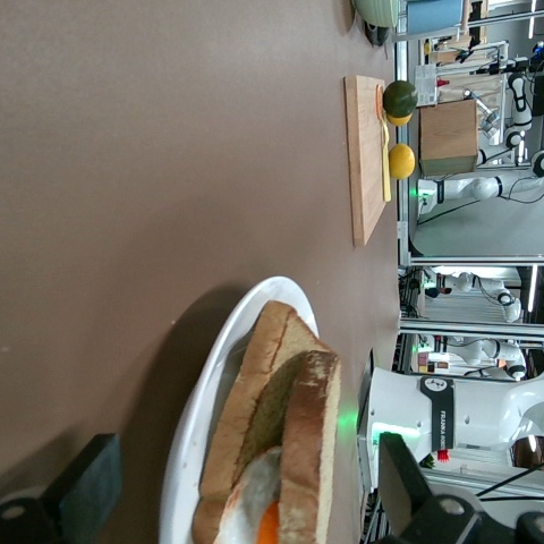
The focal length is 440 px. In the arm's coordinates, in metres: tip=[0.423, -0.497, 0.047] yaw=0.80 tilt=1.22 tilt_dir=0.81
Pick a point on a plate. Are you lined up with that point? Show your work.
Plate: at (177, 481)
Where the gripper would land if lowered straight down: (184, 432)
Error right in the image ~ 0.000 m
Error up in the image ~ -0.022 m
Image right, in the arm's axes = (cos(yaw), sin(yaw)) = (cos(0.80), sin(0.80)) = (0.697, 0.717)
Image up, in the arm's axes = (-sin(yaw), cos(yaw)) = (-0.717, 0.697)
Move = error right * image right + error up * image up = 0.000 * (0.697, 0.717) + (-0.022) * (-0.717, 0.697) = (0.016, -0.015) m
New position = tip + move = (0.423, -0.497) + (0.016, -0.015) = (0.439, -0.512) m
Distance to move = sqrt(0.016**2 + (-0.015)**2) = 0.022 m
Lined up (within 0.02 m)? 0.022 >= 0.02, so no
